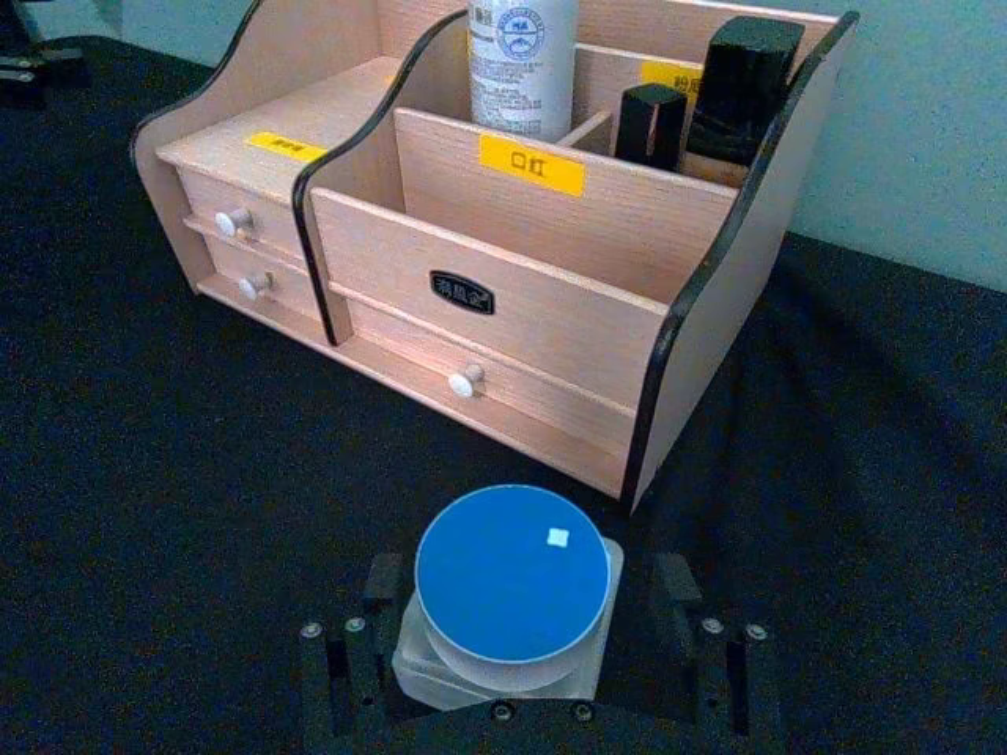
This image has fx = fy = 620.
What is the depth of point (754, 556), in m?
0.229
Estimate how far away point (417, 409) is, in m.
0.290
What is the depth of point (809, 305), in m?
0.331
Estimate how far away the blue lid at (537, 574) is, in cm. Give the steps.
Physical size: about 5.1 cm
Edges: (416, 574), (608, 574)
Apparent size = 608 - 416 = 192 px
Depth = focal length * physical size / apparent size = 620 * 5.1 / 192 = 16.5 cm
